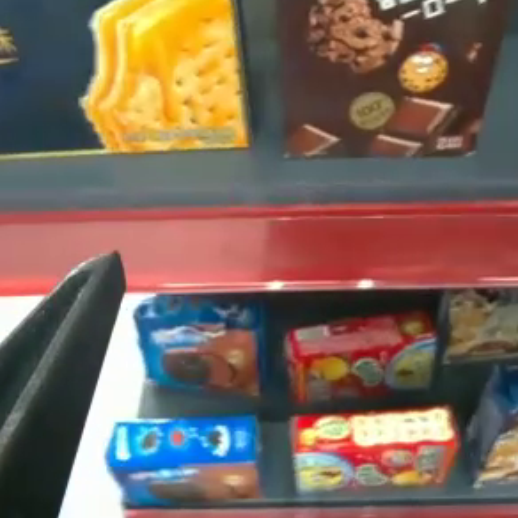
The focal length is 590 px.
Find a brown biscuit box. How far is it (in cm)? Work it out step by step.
Position in the image: (391, 45)
Endpoints: (282, 70), (492, 70)
Span in the image = 492 − 282 = 210 px
Actual span ≈ 7.8 cm
Depth = focal length × actual span ÷ span in the image = 590 × 7.8 ÷ 210 = 21.9 cm
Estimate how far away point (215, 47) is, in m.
0.218
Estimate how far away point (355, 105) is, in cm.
22.9
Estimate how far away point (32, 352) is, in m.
0.098
